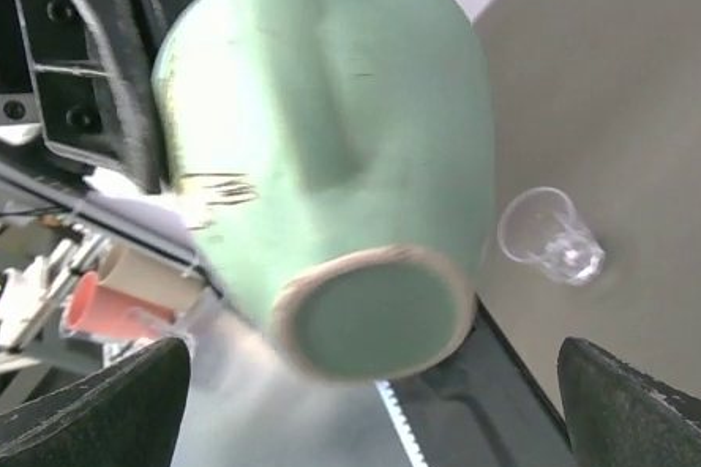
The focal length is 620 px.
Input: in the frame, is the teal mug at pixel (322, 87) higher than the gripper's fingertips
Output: yes
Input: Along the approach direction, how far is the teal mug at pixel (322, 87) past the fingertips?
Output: 1.0 centimeters
